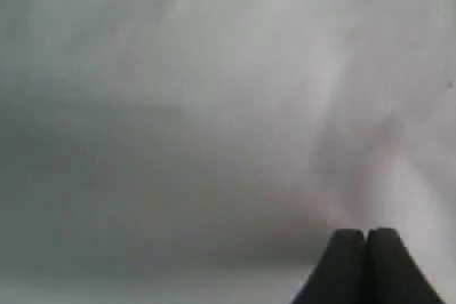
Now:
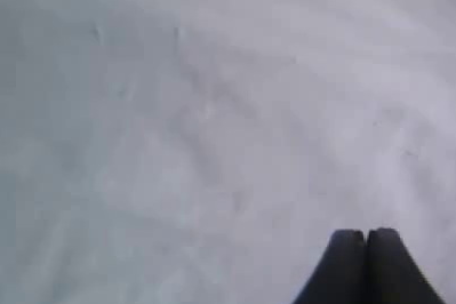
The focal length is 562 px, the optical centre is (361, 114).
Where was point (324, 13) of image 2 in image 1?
out of view
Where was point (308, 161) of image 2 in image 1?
[435, 245]
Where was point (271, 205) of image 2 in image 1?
out of view
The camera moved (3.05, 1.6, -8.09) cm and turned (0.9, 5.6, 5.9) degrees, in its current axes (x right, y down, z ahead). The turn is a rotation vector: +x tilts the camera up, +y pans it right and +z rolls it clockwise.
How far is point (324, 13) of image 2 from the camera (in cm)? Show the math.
Match in image 1: out of view, so can't triangulate
Depth ≈ 23.6 cm
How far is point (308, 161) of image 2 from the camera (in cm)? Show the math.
Match in image 1: (435, 245)
Lens distortion: small
Without the rotation = (435, 245) rotated by (-0.9, -5.6, -5.9) degrees = (393, 248)
Disparity in y = 248 − 161 = 87 px
Pixels from centre = 248 − 114 = 134 px
Depth = (focal length × move down − pixels from centre × move ahead) ÷ disparity = (562 × 1.6 − 134 × (-8.09)) ÷ 87 = (899.2 − (-1084.06)) ÷ 87 = 1983.26 ÷ 87 = 22.8 cm
